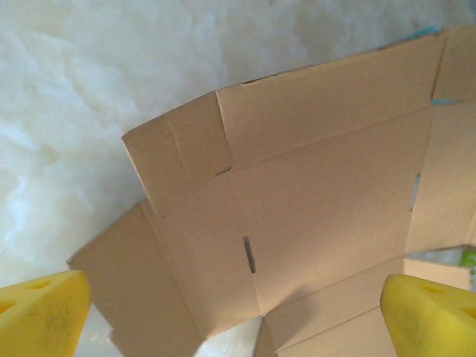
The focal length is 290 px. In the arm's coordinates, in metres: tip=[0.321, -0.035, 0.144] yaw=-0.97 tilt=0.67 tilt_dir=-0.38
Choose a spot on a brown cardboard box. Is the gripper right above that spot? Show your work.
Brown cardboard box: at (280, 215)
Going straight down, the gripper lands at: (144, 222)
Error right in the picture ≈ 0.090 m
Error up in the picture ≈ -0.002 m
Picture right, in the arm's axes = (cos(yaw), sin(yaw)) = (cos(-0.97), sin(-0.97)) = (0.565, -0.825)
Picture up, in the arm's axes = (-sin(yaw), cos(yaw)) = (0.825, 0.565)
Move = error right · picture right + error up · picture up = 0.090 · (0.565, -0.825) + (-0.002) · (0.825, 0.565) = (0.049, -0.075) m
New position = tip + move = (0.321, -0.035) + (0.049, -0.075) = (0.370, -0.110) m
Distance to move = √(0.049² + (-0.075)²) = 0.090 m
Lined up (within 0.02 m)? 0.090 ≥ 0.02, so no
